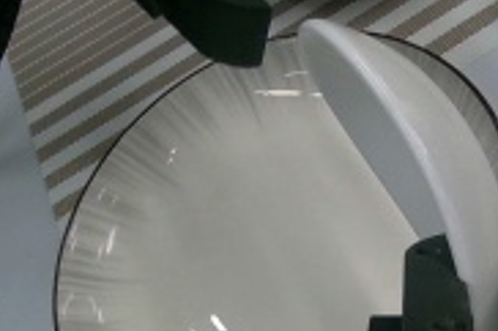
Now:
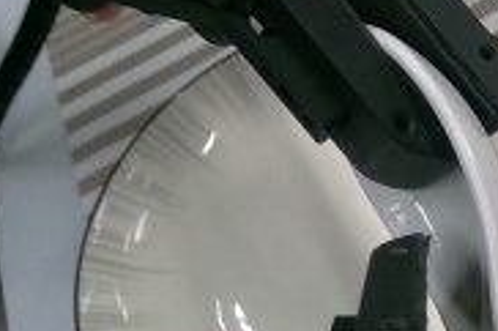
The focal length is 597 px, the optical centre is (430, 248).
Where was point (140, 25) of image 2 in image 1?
[99, 60]
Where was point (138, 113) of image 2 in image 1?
[103, 139]
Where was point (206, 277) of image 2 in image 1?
[175, 284]
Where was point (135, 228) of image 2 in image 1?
[106, 243]
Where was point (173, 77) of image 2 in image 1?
[133, 106]
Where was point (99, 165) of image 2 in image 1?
[71, 189]
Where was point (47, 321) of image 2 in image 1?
out of view
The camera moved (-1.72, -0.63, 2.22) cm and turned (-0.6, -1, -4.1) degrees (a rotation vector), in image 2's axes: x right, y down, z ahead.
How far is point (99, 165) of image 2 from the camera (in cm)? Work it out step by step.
Same point in image 1: (71, 189)
Lens distortion: small
Corrected for the turn = (71, 189) rotated by (0.6, 1, 4.1) degrees = (90, 158)
Disparity in x = 90 - 99 = -9 px, too small to triangulate
Depth ≈ 28.7 cm
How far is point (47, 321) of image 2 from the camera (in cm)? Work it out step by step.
Same point in image 1: out of view, so can't triangulate
Depth ≈ 25.3 cm
